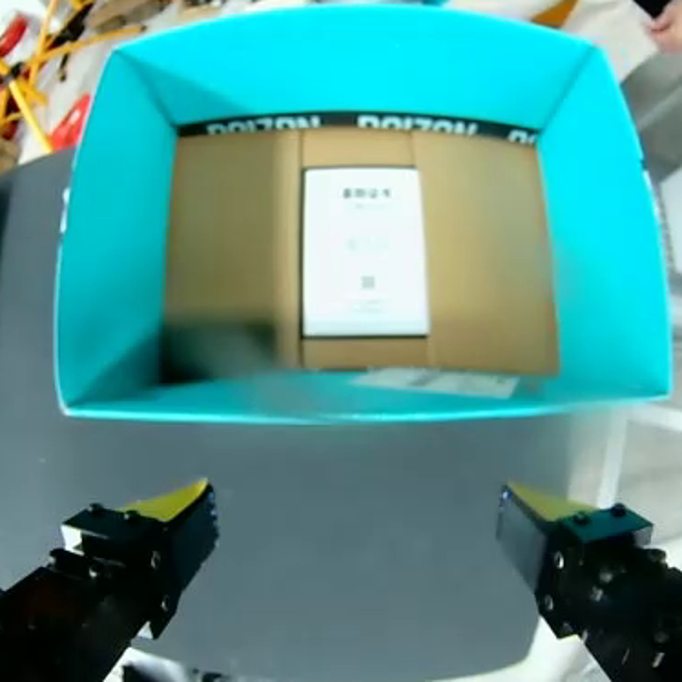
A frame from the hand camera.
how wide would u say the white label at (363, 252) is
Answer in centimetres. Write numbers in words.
Eleven centimetres.

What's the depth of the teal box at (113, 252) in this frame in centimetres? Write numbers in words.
Twenty-five centimetres.

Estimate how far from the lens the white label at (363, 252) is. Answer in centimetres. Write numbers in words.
Thirty-five centimetres.

